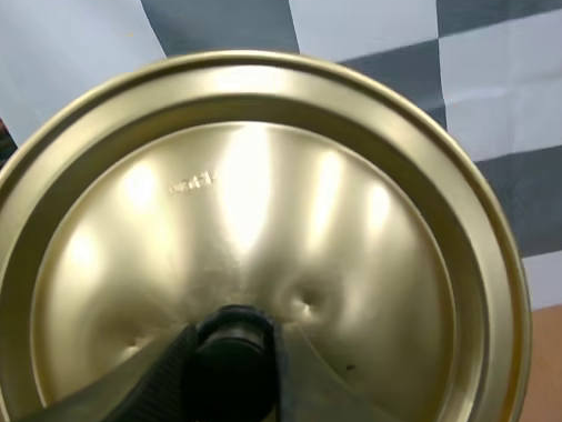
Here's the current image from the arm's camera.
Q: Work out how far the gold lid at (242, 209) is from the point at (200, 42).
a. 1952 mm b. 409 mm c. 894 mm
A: b
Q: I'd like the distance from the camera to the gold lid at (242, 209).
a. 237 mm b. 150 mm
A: b
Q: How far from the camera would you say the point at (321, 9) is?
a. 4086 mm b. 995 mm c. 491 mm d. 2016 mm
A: c
